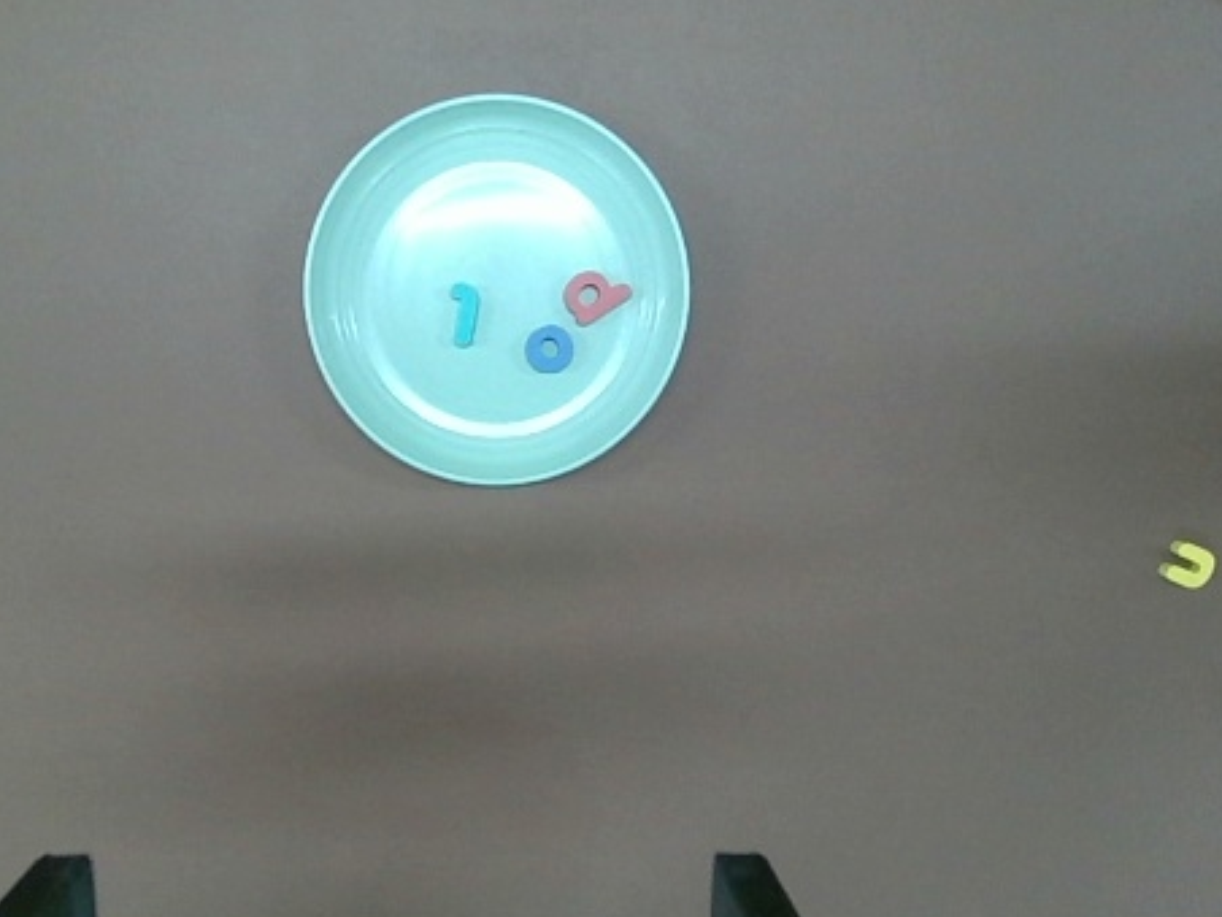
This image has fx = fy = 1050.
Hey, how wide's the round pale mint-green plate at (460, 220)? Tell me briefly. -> Just about 19.6cm.
